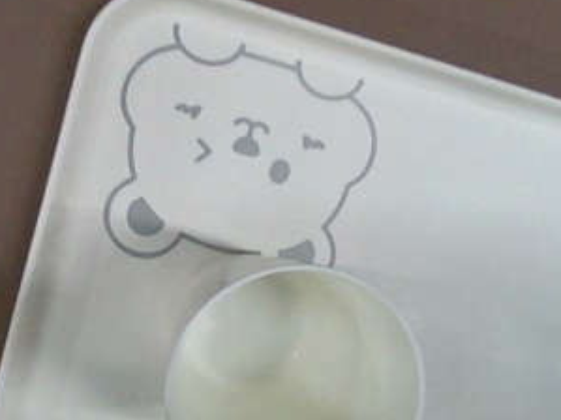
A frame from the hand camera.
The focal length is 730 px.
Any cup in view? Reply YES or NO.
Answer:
YES
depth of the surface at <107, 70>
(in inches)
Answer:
approximately 10.6 in
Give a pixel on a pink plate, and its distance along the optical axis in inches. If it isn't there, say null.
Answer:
null
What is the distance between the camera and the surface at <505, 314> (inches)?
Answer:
approximately 12.5 in
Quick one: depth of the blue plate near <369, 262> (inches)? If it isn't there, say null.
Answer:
null
